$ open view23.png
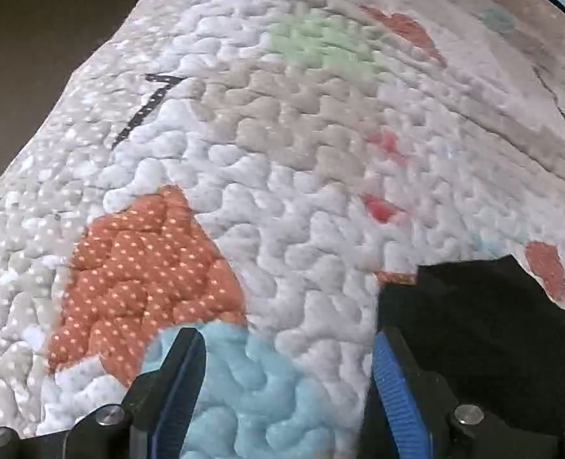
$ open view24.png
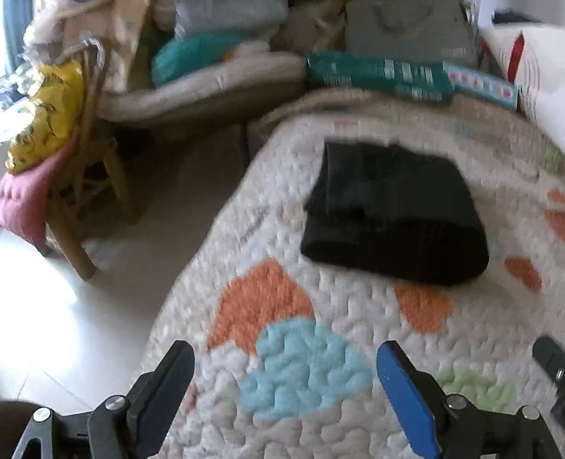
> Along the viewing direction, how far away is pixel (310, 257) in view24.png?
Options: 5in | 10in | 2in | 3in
10in
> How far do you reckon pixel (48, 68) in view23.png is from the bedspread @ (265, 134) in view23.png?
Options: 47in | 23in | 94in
23in
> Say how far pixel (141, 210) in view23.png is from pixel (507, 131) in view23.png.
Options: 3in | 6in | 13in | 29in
13in
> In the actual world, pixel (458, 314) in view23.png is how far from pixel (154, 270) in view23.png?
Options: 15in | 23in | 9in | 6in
6in
